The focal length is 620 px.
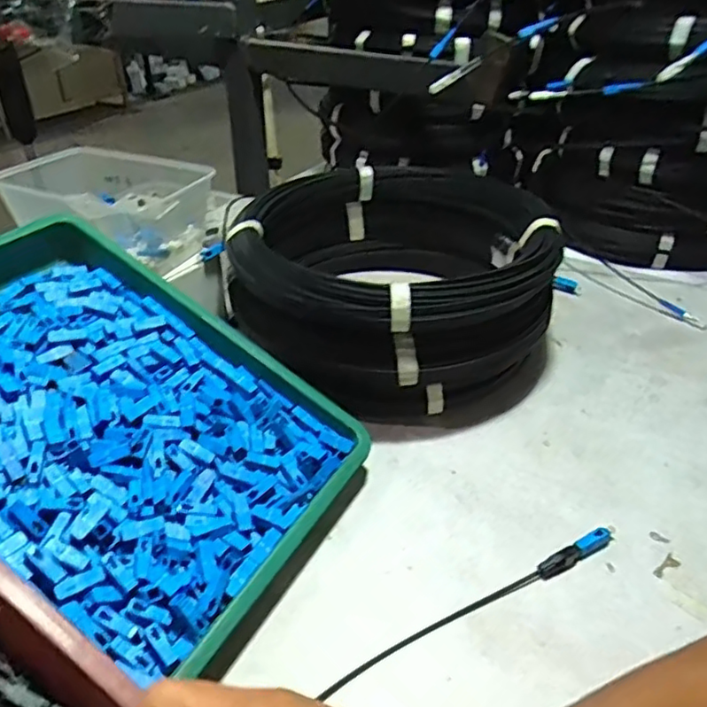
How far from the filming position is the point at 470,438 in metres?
0.497

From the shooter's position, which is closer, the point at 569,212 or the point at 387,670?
the point at 387,670

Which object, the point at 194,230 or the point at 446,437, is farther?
the point at 194,230

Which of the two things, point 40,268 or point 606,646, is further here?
point 40,268

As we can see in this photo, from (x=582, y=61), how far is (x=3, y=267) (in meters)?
0.617

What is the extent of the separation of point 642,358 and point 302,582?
0.382 m

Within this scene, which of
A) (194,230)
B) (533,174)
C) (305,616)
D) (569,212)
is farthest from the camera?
(533,174)

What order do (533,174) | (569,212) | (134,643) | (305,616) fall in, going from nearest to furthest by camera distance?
(134,643), (305,616), (569,212), (533,174)

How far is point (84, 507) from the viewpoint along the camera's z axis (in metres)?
0.370

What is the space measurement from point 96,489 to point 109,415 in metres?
0.054

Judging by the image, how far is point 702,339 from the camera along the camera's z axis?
611mm

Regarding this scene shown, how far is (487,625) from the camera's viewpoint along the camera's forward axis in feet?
1.198

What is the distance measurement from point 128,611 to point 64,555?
1.88 inches

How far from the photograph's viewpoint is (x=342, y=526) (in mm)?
425

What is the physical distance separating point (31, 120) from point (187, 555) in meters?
1.576

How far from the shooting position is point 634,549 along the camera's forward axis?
15.99 inches

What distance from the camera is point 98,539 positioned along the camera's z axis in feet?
1.164

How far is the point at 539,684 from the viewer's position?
1.108 feet

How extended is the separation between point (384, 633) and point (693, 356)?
1.336 ft

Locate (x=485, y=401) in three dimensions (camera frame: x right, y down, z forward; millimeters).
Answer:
(110, 40, 517)

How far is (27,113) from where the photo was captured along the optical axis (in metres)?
1.560

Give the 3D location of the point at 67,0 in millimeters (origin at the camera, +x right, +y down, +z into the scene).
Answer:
(-300, -370, 647)

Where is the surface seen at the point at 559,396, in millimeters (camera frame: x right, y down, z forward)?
(180, 38, 539)
